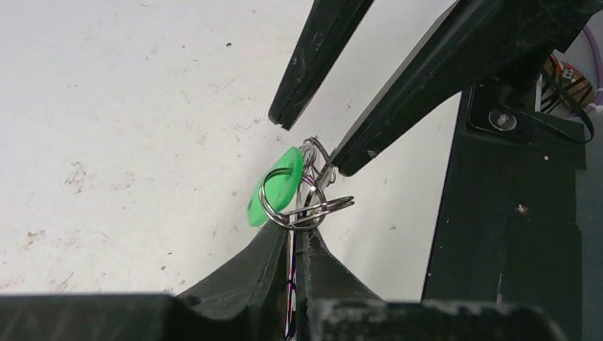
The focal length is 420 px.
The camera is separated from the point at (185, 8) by 55.6 cm.
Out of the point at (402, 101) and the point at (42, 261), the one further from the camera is the point at (42, 261).
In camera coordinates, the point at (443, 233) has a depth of 38.5 cm.
